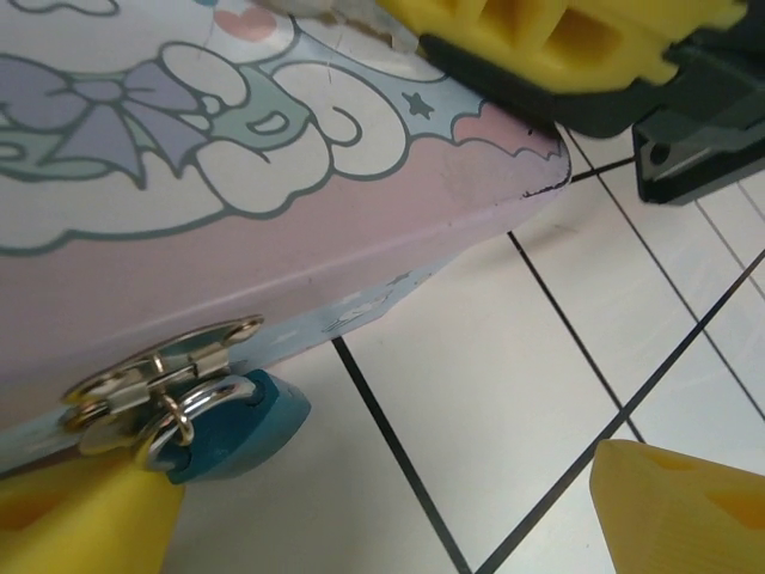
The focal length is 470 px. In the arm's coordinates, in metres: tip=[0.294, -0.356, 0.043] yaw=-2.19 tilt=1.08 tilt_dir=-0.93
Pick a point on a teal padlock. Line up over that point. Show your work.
Teal padlock: pixel (258, 411)
Going straight down, the gripper lands at: (320, 484)
Offset right in the image: about -0.026 m
Offset up in the image: about 0.007 m
Image right, in the arm's axes = (cos(yaw), sin(yaw)) = (cos(-2.19), sin(-2.19)) = (-0.580, -0.814)
Image up, in the arm's axes = (-sin(yaw), cos(yaw)) = (0.814, -0.580)
Move = offset right * image right + offset up * image up = -0.026 * (-0.580, -0.814) + 0.007 * (0.814, -0.580) = (0.021, 0.017) m
New position = tip + move = (0.294, -0.356) + (0.021, 0.017) = (0.315, -0.339) m
Length of the move = sqrt(0.021^2 + 0.017^2) = 0.027 m
Lined up already (within 0.02 m)? 0.027 >= 0.02, so no
